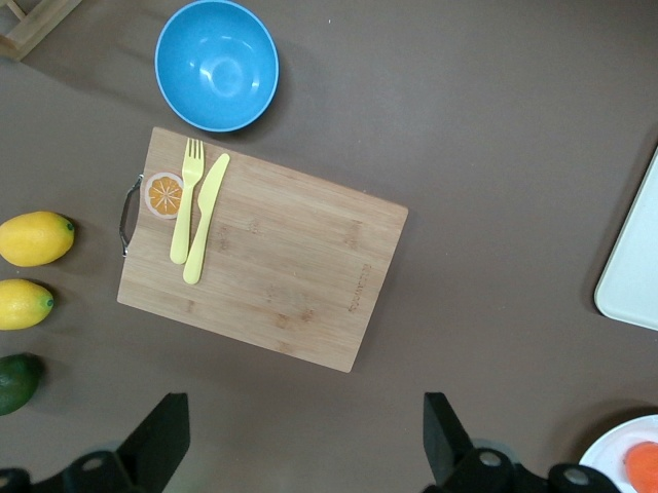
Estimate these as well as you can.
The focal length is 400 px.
1. Which way would a fan aimed from the orange seen at (162,185) at the dark green fruit seen at (22,370) push the air, right or left as seen by the camera?
A) right
B) left
B
2. If image x increased to the left instead, would the x of the orange seen at (162,185) minus the x of the dark green fruit seen at (22,370) be negative or positive?
A) negative
B) positive
A
